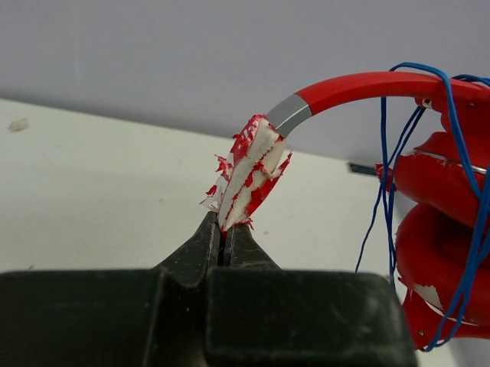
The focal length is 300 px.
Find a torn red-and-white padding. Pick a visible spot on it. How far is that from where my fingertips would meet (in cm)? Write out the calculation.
Where the fingertips would meet: at (228, 220), depth ≈ 14.9 cm
Torn red-and-white padding: at (250, 170), depth ≈ 11.3 cm
Forward = object depth − fingertip depth = 11.3 − 14.9 = -3.6 cm
Right of the fingertips ≈ 1.0 cm
Down from the fingertips ≈ -2.3 cm
Straight-line distance = √(forward² + right² + down²) = √((-3.6)² + 1.0² + (-2.3)²) = 4.4 cm
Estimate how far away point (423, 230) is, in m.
0.167
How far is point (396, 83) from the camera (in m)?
0.108
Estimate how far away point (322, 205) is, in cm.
65.4
